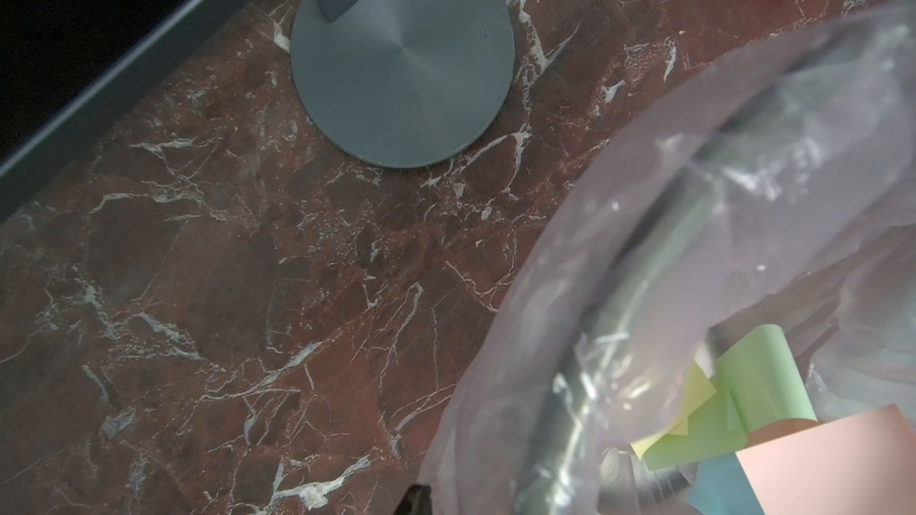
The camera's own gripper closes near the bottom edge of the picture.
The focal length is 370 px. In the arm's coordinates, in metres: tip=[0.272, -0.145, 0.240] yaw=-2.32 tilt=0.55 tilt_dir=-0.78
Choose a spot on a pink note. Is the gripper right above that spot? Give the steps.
Pink note: pixel (846, 491)
Where the gripper would land: (486, 498)
Error right in the image ≈ 0.169 m
Error up in the image ≈ -0.031 m
Image right, in the arm's axes = (cos(yaw), sin(yaw)) = (cos(-2.32), sin(-2.32)) = (-0.681, -0.732)
Image up, in the arm's axes = (-sin(yaw), cos(yaw)) = (0.732, -0.681)
Move = error right · image right + error up · image up = 0.169 · (-0.681, -0.732) + (-0.031) · (0.732, -0.681) = (-0.138, -0.103) m
New position = tip + move = (0.272, -0.145) + (-0.138, -0.103) = (0.134, -0.248) m
Distance to move = √((-0.138)² + (-0.103)²) = 0.172 m
Lined up (within 0.02 m)? 0.172 ≥ 0.02, so no
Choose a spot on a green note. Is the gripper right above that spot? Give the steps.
Green note: pixel (760, 385)
Where the gripper would land: (486, 498)
Error right in the image ≈ 0.159 m
Error up in the image ≈ 0.010 m
Image right, in the arm's axes = (cos(yaw), sin(yaw)) = (cos(-2.32), sin(-2.32)) = (-0.681, -0.732)
Image up, in the arm's axes = (-sin(yaw), cos(yaw)) = (0.732, -0.681)
Move = error right · image right + error up · image up = 0.159 · (-0.681, -0.732) + 0.010 · (0.732, -0.681) = (-0.101, -0.123) m
New position = tip + move = (0.272, -0.145) + (-0.101, -0.123) = (0.171, -0.268) m
Distance to move = √((-0.101)² + (-0.123)²) = 0.159 m
Lined up (within 0.02 m)? 0.159 ≥ 0.02, so no
